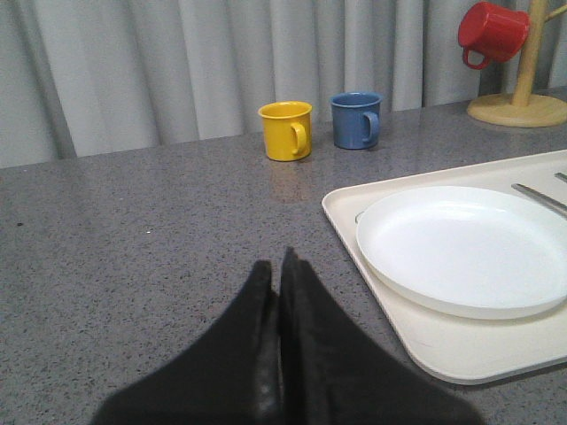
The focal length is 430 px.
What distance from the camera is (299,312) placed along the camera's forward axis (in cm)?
9.0

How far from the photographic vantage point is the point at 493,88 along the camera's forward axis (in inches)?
32.94

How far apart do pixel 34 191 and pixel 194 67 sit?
0.977ft

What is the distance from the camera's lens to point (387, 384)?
0.065 m

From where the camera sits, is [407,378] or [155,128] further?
[155,128]

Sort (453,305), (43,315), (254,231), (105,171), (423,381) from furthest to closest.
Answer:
(105,171) → (254,231) → (43,315) → (453,305) → (423,381)

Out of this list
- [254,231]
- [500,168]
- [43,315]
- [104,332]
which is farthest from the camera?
[500,168]

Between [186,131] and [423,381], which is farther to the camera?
[186,131]

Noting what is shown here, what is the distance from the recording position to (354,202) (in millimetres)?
496

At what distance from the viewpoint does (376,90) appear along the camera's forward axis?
782 millimetres

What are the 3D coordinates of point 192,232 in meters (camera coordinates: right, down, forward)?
(-0.099, 0.043, 0.471)

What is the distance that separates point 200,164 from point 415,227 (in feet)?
1.124

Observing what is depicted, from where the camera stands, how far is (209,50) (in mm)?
690

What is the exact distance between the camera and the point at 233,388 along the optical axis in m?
0.062

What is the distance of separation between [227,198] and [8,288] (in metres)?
0.242

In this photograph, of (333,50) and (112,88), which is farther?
(333,50)

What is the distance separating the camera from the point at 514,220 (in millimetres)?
423

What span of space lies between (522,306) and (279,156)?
390 millimetres

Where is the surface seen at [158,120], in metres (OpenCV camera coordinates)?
(-0.212, -0.121, 0.733)

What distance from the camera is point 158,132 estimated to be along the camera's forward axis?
739 mm

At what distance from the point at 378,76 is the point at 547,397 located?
0.610 meters

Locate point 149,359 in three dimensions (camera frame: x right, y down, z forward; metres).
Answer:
(-0.098, 0.120, 0.316)

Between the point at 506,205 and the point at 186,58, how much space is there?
513 mm
